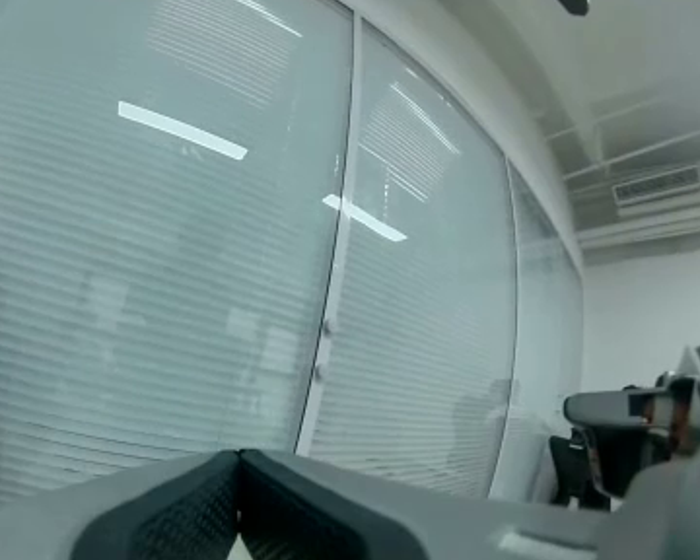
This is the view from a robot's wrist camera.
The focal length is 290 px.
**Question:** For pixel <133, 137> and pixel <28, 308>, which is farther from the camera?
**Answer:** Pixel <133, 137> lies farther out.

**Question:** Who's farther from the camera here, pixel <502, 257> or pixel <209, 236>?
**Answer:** Pixel <502, 257>.

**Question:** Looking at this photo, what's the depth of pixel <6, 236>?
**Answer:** I'd say 24.8 cm.

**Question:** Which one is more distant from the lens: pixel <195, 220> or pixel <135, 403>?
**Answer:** That's pixel <195, 220>.

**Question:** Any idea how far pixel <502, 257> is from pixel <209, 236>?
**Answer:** approx 128.6 cm

